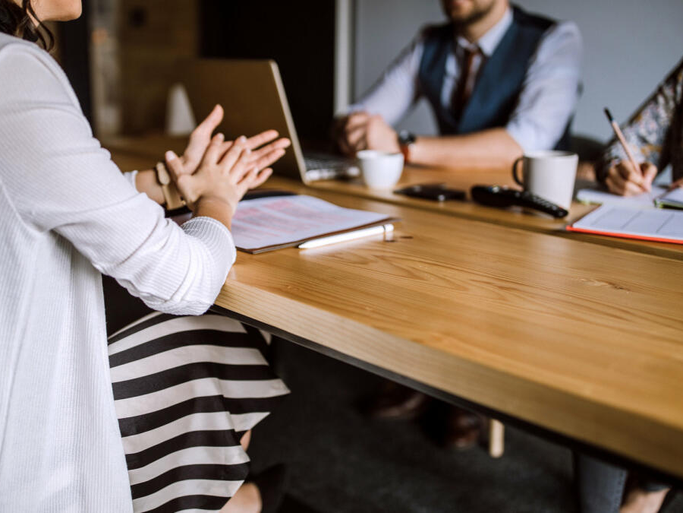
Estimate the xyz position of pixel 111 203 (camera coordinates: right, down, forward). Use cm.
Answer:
(-24, -6, 64)

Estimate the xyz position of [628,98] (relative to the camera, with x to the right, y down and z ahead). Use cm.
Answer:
(121, -67, 269)

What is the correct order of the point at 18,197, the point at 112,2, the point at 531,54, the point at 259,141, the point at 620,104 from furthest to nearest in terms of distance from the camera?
1. the point at 112,2
2. the point at 620,104
3. the point at 531,54
4. the point at 259,141
5. the point at 18,197

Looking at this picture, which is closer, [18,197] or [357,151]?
[18,197]

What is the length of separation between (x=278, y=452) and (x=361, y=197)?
2.55 ft

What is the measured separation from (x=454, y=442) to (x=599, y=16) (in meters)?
1.97

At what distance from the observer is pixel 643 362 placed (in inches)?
21.8

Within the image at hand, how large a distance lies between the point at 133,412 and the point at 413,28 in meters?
2.78

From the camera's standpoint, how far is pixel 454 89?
6.95 feet

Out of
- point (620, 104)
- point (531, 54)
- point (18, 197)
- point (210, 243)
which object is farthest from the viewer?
point (620, 104)

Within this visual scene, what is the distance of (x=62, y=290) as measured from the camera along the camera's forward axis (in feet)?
2.32

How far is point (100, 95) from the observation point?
493 cm

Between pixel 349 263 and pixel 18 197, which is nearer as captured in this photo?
pixel 18 197

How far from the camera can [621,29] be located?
2.63 m

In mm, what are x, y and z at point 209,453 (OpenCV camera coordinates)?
(-197, 292, 913)

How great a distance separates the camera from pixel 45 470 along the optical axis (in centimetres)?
72

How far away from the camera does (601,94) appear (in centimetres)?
275

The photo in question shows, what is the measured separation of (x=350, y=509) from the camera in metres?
1.42

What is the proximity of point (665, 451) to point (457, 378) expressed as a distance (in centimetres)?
17

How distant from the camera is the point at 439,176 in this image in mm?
1510

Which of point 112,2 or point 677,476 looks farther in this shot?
point 112,2

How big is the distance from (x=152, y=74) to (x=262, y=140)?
14.1ft

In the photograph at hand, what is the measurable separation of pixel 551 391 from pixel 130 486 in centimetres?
61
